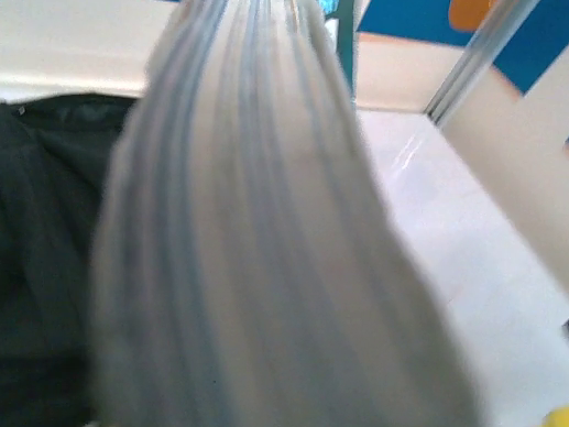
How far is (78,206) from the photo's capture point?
357mm

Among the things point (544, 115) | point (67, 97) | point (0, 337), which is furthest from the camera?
point (544, 115)

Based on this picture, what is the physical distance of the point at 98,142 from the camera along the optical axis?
0.416 metres

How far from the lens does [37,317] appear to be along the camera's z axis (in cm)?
28.1

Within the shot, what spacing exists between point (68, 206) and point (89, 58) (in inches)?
12.95

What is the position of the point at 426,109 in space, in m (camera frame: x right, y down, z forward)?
(0.298, -0.218, 0.924)

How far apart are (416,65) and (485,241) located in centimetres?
35.6

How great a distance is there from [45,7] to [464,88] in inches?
28.70

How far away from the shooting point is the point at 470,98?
0.870 m

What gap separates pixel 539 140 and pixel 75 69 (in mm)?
745

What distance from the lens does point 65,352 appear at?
10.84 inches

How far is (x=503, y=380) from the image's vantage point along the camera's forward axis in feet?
1.657

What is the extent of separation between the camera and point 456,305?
56.1 cm

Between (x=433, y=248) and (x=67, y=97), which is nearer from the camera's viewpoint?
(x=67, y=97)

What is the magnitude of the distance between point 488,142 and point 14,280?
0.813m

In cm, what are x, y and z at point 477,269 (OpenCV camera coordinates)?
(27.6, 8.0, 62.3)

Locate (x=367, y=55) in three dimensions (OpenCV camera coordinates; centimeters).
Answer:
(14.2, -27.1, 75.7)

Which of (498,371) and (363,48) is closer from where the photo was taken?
(498,371)

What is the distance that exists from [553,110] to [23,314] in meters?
0.803

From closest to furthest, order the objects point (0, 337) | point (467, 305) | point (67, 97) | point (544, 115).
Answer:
1. point (0, 337)
2. point (67, 97)
3. point (467, 305)
4. point (544, 115)

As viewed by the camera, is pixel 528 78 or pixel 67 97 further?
pixel 528 78

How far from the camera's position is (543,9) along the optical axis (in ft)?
2.437

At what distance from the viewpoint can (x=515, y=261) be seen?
0.665 m
